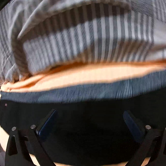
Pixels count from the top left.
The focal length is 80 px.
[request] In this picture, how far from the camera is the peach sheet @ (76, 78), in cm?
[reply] Somewhere near 23.4 cm.
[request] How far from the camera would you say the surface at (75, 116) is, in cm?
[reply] It's about 17.7 cm away.
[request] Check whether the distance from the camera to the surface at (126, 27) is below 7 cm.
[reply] No.
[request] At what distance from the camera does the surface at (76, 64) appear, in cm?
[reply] 25.3 cm, roughly.
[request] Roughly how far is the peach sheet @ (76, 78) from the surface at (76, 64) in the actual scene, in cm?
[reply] Roughly 4.9 cm in a straight line.
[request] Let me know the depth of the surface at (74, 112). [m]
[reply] That's 0.182 m.
